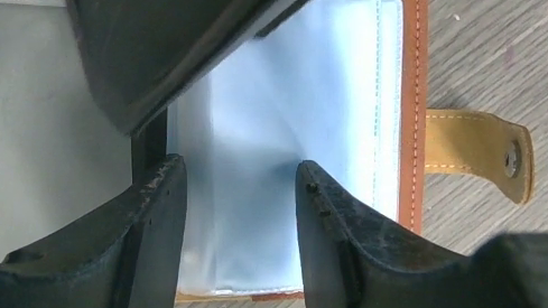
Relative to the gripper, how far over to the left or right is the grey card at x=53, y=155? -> 5.9 centimeters left.
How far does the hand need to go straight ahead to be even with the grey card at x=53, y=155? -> Approx. 0.6 centimeters.
